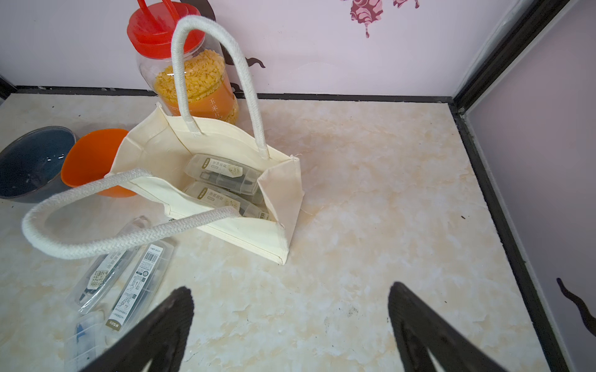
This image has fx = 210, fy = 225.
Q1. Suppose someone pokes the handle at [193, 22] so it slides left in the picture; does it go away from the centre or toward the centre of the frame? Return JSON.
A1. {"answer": "away from the centre"}

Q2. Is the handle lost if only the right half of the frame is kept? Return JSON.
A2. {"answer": "yes"}

